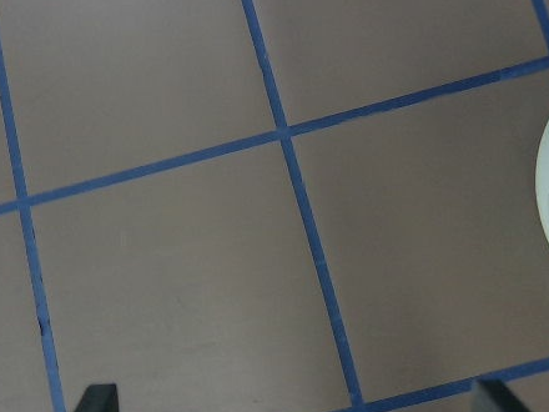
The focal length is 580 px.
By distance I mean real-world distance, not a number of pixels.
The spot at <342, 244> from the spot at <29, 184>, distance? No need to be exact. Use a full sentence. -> The spot at <342, 244> and the spot at <29, 184> sit about 11 inches from each other.
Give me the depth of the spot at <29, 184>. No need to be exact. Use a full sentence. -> From where the picture was taken, the spot at <29, 184> is about 20 inches away.
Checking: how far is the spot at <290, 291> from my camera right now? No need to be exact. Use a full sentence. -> The spot at <290, 291> lies at roughly 19 inches from the camera.
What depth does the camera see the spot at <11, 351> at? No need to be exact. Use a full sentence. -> The spot at <11, 351> lies at roughly 19 inches from the camera.
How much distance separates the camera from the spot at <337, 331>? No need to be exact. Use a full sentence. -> The spot at <337, 331> has a depth from the camera of 19 inches.
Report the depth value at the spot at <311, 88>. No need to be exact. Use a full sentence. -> From the lens, the spot at <311, 88> is about 20 inches away.
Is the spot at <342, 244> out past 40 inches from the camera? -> no
